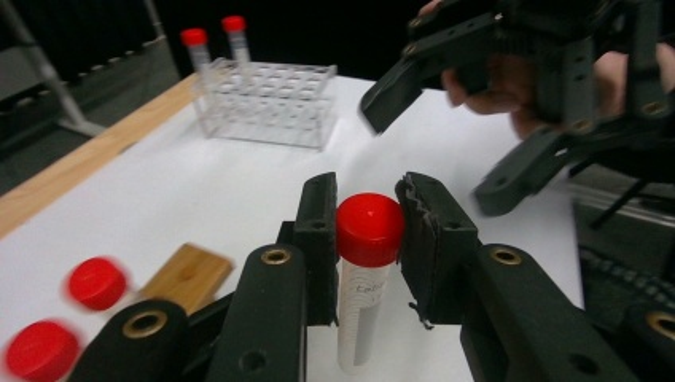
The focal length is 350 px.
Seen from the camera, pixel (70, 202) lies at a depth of 36 cm.
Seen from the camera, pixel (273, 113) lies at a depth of 40 cm.
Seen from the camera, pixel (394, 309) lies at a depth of 27 cm.
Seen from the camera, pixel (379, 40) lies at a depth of 91 cm.
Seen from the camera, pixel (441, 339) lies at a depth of 25 cm.
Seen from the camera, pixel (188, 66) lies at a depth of 141 cm.
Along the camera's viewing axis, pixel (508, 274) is 6 cm out.
